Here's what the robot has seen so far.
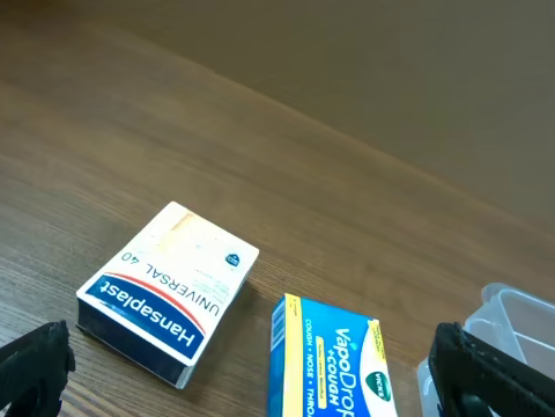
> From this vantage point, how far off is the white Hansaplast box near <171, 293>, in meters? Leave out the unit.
0.232
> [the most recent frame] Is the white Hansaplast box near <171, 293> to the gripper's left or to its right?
left
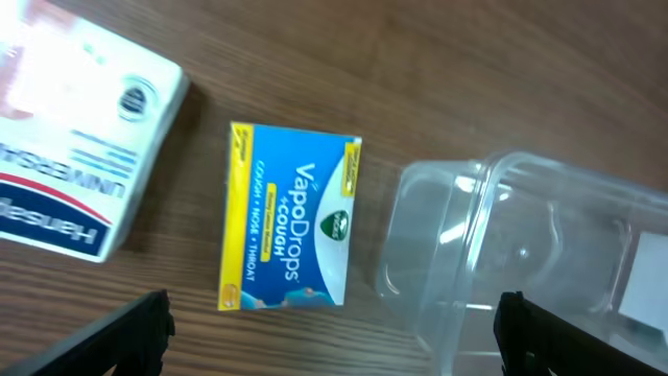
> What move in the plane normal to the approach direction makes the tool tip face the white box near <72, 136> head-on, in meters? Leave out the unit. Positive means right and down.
[-0.122, -0.026]
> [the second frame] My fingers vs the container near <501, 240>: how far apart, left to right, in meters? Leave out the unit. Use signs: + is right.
0.148
